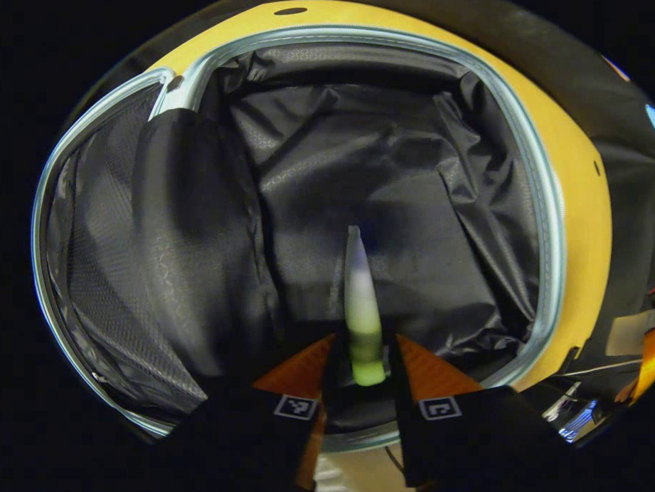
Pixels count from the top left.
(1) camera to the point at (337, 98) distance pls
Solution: 14.1 cm
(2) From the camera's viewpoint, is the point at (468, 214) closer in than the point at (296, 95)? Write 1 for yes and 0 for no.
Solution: 0
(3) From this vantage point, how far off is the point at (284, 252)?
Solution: 14.5 cm
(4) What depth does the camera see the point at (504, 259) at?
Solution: 14.7 cm
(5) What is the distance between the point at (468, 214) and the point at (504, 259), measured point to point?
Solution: 5.4 cm
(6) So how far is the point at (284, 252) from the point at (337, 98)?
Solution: 13.6 cm
